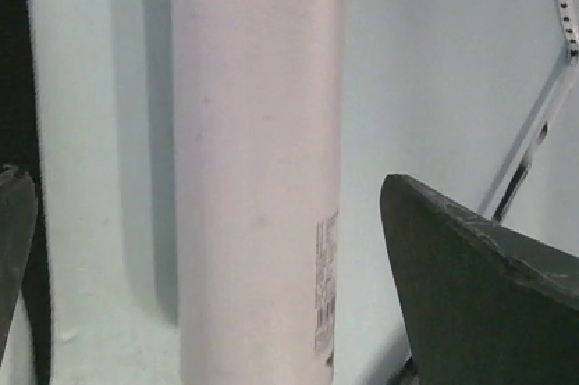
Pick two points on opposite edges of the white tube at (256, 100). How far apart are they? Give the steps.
True span ~ 5.9 cm
Endpoints: (174, 100), (338, 100)
Span in pixels = 338 - 174 = 164 px
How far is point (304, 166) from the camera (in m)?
0.215
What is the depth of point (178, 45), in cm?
21.0
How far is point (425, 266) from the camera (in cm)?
11.9
